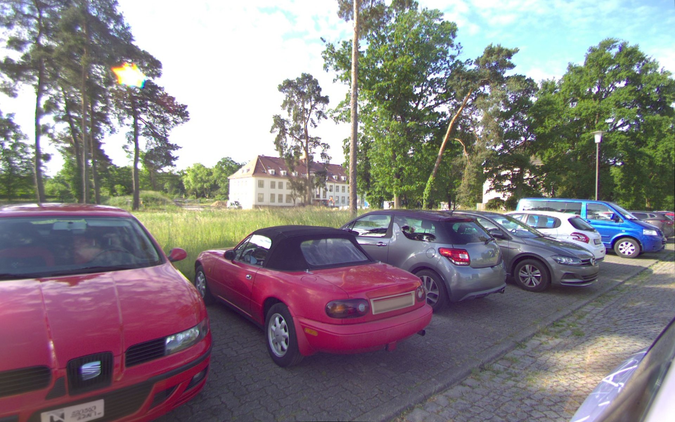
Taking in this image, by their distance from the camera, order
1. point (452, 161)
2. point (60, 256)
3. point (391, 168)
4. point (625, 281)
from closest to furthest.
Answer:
point (60, 256)
point (625, 281)
point (452, 161)
point (391, 168)

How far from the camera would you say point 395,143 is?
156 feet

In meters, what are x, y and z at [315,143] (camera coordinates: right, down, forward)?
(-2.82, -10.02, 57.08)

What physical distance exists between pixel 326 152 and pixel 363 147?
707 inches

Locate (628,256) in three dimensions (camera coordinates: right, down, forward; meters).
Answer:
(10.01, 1.61, 11.82)

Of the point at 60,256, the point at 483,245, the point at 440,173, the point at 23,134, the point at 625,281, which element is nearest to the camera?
the point at 60,256

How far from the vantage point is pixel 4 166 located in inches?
2905

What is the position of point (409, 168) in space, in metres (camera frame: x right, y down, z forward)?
(9.40, -4.55, 43.09)

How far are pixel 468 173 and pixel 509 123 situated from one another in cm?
1958

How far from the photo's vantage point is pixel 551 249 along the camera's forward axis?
21.3ft

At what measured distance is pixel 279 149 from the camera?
5381 centimetres

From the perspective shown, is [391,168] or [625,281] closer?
[625,281]

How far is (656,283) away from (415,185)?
37265 mm

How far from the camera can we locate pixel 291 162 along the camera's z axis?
184 ft

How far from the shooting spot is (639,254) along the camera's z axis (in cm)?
1214

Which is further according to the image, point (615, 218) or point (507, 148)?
point (507, 148)

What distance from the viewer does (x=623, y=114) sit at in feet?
159

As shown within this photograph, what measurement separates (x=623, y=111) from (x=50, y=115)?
247 ft

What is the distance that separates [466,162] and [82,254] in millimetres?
42439

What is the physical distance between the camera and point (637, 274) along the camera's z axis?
343 inches

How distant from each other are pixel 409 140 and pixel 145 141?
33.0m

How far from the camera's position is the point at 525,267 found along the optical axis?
22.3 feet

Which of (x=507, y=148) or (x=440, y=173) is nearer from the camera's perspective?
(x=440, y=173)
